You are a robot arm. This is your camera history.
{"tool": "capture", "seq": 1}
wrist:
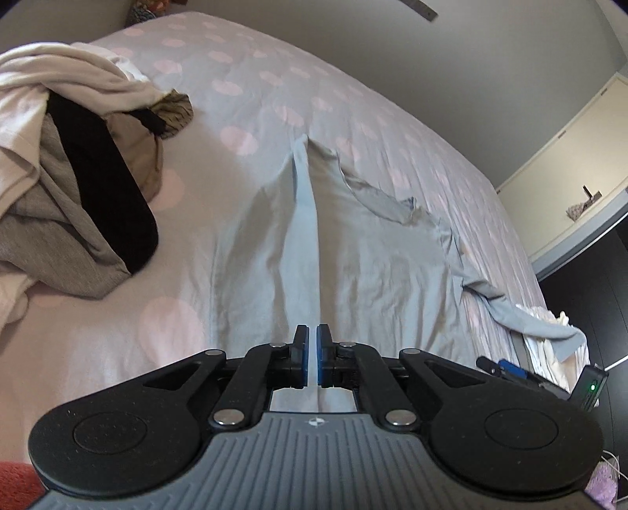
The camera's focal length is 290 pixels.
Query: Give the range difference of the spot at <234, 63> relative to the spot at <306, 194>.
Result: 19.5 centimetres.
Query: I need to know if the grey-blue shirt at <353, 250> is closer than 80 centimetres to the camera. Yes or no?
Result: yes
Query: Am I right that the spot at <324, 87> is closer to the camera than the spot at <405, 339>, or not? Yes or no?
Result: no
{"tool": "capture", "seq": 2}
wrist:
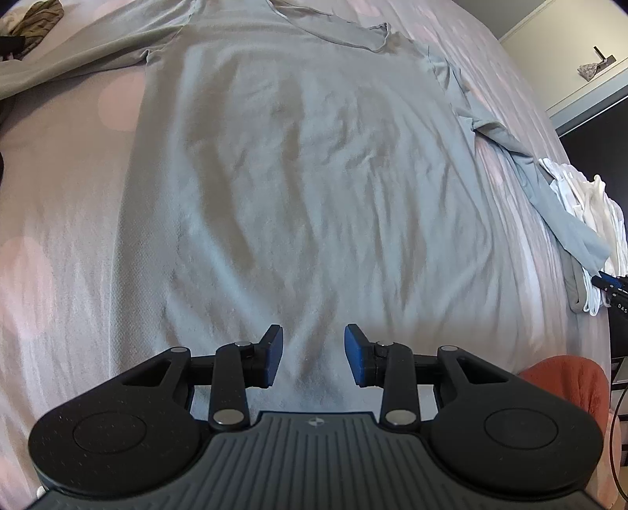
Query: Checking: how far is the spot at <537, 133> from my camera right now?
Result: The camera is 54.8 centimetres from the spot at <537, 133>.
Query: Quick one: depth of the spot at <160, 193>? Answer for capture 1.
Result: The spot at <160, 193> sits about 32.7 centimetres away.
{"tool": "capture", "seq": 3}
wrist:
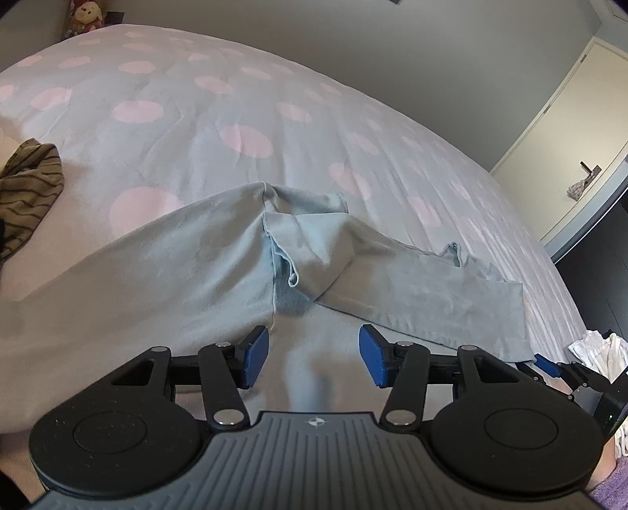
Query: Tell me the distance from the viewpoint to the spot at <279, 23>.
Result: Depth: 122.6 centimetres.
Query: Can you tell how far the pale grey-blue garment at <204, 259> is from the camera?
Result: That's 21.2 centimetres.
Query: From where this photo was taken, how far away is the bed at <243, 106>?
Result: Estimated at 40.5 centimetres.
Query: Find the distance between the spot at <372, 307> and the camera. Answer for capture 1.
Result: The camera is 40.5 centimetres from the spot at <372, 307>.
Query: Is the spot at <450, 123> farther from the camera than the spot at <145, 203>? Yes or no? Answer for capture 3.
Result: yes
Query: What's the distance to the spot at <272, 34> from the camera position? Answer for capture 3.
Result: I'd estimate 127.5 centimetres.
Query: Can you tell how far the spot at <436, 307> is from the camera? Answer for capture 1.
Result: Depth: 47.5 centimetres.
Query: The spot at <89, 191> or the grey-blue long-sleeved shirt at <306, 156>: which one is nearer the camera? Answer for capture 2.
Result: The spot at <89, 191> is nearer the lens.
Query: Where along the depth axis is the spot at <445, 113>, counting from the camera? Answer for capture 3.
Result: The spot at <445, 113> sits about 173.7 centimetres away.
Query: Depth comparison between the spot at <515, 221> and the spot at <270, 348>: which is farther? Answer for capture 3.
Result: I think the spot at <515, 221>.
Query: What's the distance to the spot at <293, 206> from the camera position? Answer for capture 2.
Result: About 20.2 centimetres.
